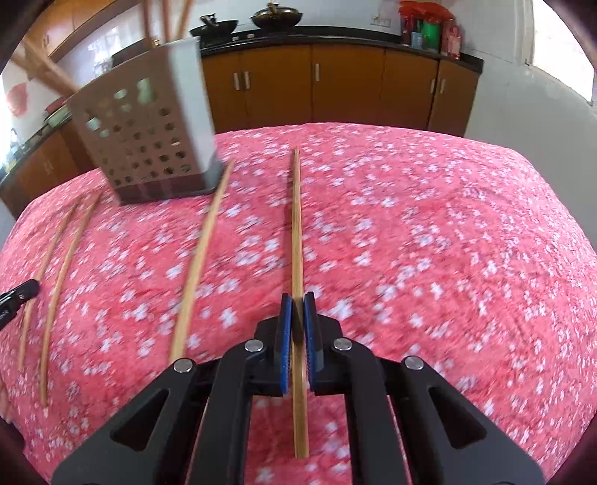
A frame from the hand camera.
[INFO] depth diff the spot at (417, 104) - the spot at (225, 166): 35.9 inches
[INFO] greater camera distance (the spot at (440, 73), the spot at (390, 147)): the spot at (440, 73)
[INFO] which nearer the spot at (271, 75) vs the spot at (350, 187): the spot at (350, 187)
